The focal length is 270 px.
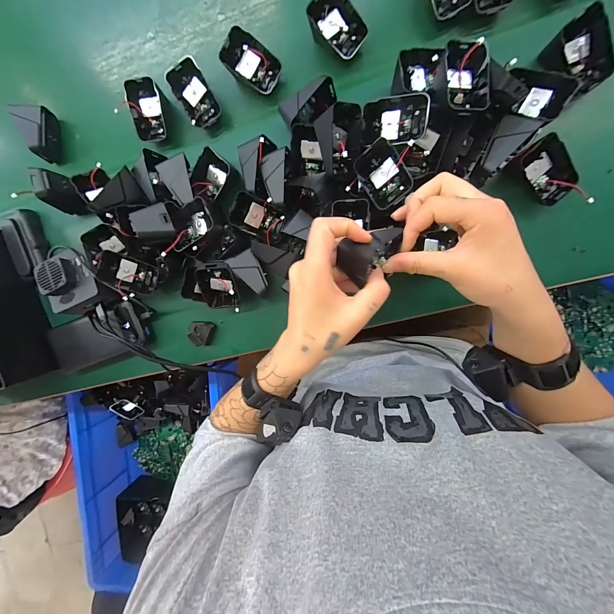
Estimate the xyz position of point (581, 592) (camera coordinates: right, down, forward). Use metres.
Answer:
(0.133, 0.139, 0.133)

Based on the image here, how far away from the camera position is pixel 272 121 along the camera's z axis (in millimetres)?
382

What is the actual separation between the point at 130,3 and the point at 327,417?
770 millimetres

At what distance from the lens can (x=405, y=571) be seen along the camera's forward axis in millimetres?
147

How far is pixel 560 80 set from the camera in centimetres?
28.3

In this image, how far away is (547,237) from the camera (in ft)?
1.090

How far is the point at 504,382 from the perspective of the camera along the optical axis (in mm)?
275

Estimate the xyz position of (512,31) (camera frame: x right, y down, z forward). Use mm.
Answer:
(242, -325, 323)

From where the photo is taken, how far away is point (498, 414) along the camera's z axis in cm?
23.7

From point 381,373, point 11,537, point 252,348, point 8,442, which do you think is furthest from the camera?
point 11,537

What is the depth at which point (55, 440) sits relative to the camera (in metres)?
0.722

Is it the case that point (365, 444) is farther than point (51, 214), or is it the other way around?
point (51, 214)

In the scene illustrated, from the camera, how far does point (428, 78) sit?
1.039 feet

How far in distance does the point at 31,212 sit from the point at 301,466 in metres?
0.534

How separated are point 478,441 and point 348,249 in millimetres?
185

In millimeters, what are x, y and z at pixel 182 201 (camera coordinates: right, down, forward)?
(-156, -133, 343)

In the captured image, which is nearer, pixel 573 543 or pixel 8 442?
pixel 573 543

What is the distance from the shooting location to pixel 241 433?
0.330m

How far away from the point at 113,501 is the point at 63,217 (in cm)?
77.3

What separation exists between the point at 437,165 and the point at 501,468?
30.3cm

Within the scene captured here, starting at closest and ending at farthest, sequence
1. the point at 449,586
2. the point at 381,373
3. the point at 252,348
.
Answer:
the point at 449,586 < the point at 381,373 < the point at 252,348

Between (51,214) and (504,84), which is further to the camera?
(51,214)

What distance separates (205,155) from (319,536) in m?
0.398
